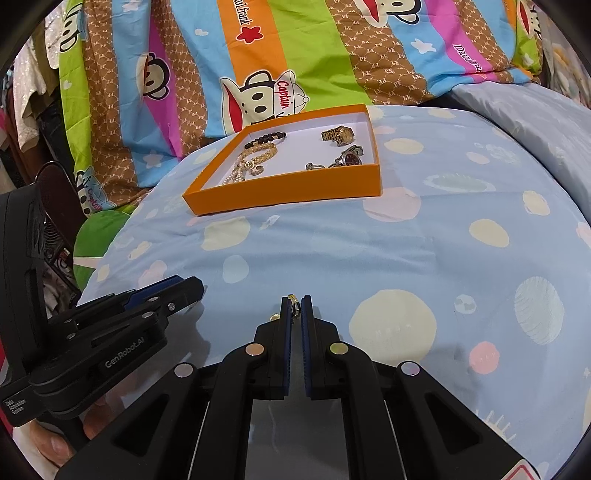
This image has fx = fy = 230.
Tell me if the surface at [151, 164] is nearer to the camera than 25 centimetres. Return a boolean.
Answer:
False
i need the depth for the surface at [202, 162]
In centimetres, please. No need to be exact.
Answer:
38 centimetres.
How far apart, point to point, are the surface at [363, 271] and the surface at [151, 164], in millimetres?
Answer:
686 millimetres.
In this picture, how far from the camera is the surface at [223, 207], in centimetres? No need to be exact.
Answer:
23 centimetres.
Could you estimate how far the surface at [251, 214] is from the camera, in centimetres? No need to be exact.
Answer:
22 centimetres.
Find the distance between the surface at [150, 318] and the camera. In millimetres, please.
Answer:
87 millimetres.
